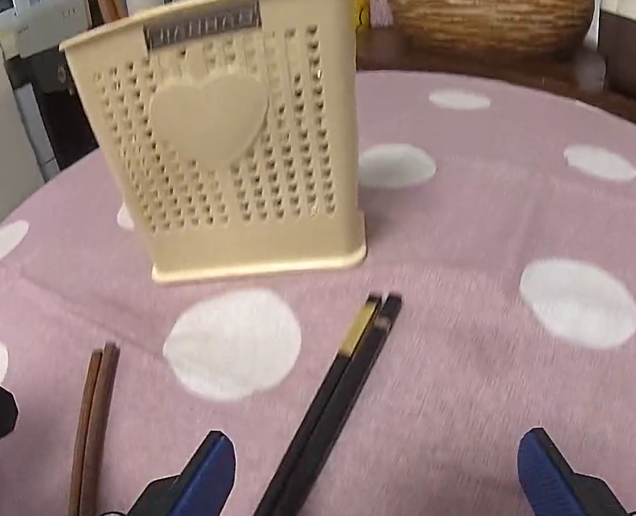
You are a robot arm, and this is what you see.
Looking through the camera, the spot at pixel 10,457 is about 0.17 m away.
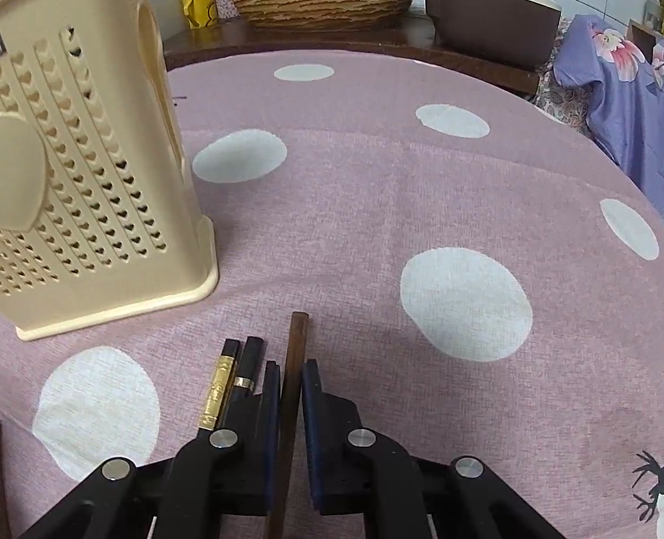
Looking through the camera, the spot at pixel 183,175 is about 0.13 m away.
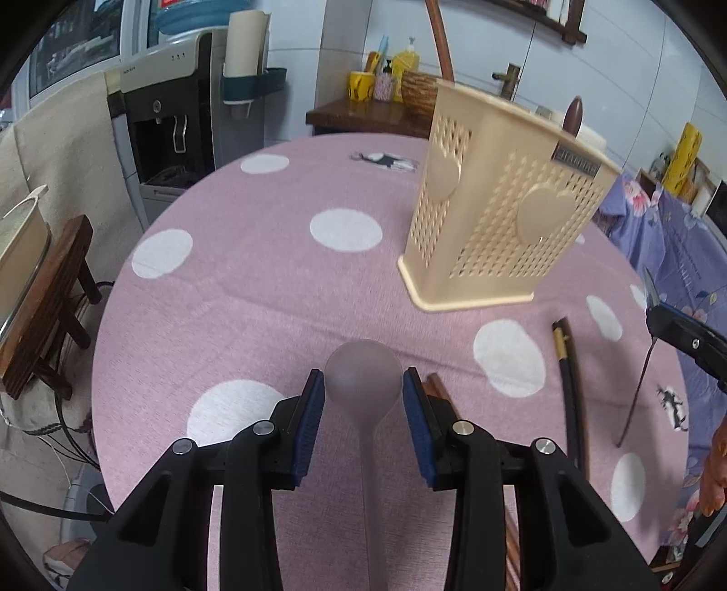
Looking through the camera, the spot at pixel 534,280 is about 0.21 m away.
